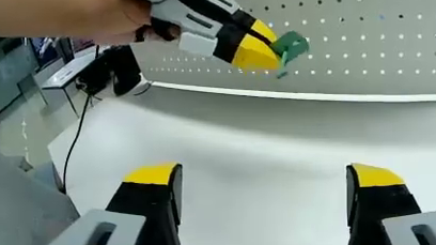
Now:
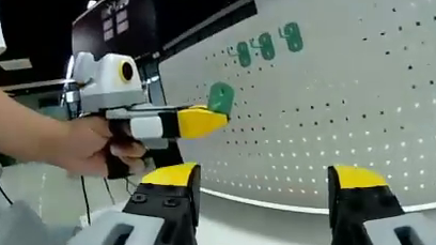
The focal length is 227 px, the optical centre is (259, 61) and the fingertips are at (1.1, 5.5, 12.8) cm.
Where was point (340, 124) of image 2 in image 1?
[310, 8]
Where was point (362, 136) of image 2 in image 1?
[333, 23]
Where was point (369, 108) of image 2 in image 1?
out of view
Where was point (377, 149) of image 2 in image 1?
[349, 39]
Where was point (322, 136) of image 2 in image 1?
[290, 21]
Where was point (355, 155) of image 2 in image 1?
[327, 44]
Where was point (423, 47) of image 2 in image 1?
out of view
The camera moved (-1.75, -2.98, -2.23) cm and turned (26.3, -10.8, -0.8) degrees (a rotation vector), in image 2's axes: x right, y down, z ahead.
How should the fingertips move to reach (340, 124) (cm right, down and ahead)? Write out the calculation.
Same point in image 1: (310, 8)
Lens distortion: too large to triangulate
Depth ≈ 30.8 cm
Right of the camera ≈ 11.8 cm
Down from the camera ≈ 9.3 cm
Offset = (right, down, depth) - fingertips = (11.8, 9.3, 30.8) - (1.1, 5.5, 12.8) = (10.7, 3.8, 18.0) cm
Would the fingertips close on that exact spot? no
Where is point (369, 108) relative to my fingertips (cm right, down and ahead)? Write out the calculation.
Same point in image 1: out of view, so can't triangulate
Depth ≈ 28.2 cm
Right of the camera ≈ 15.1 cm
Down from the camera ≈ 6.5 cm
Offset = (right, down, depth) - fingertips = (15.1, 6.5, 28.2) - (1.1, 5.5, 12.8) = (14.0, 1.0, 15.4) cm
Would the fingertips close on that exact spot? no
